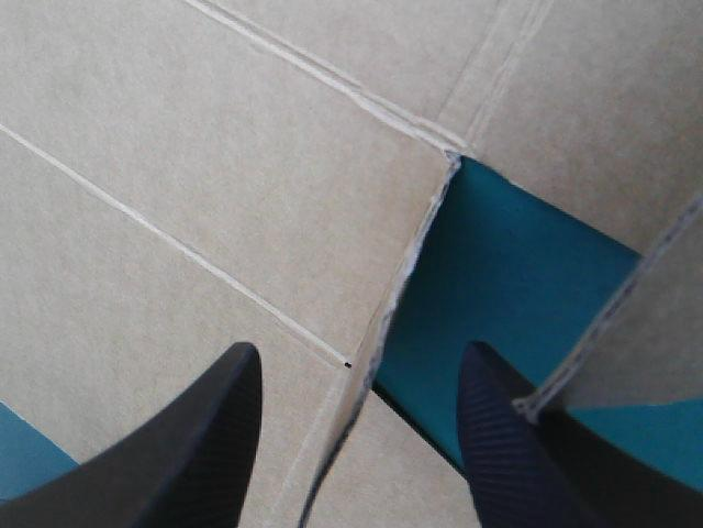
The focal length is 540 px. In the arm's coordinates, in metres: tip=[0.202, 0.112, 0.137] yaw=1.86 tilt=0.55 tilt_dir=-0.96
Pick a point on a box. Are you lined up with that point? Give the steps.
Box: at (220, 176)
Where the gripper would land: (455, 259)
Gap right in the image ≈ -0.092 m
Gap up in the image ≈ 0.006 m
Image right, in the arm's axes = (cos(yaw), sin(yaw)) = (cos(1.86), sin(1.86)) = (-0.285, 0.958)
Image up, in the arm's axes = (-sin(yaw), cos(yaw)) = (-0.958, -0.285)
Move = gap right × image right + gap up × image up = -0.092 × (-0.285, 0.958) + 0.006 × (-0.958, -0.285) = (0.020, -0.090) m
New position = tip + move = (0.202, 0.112) + (0.020, -0.090) = (0.222, 0.022) m
Distance to move = √(0.020² + (-0.090)²) = 0.092 m
Lined up (within 0.02 m)? 0.092 ≥ 0.02, so no
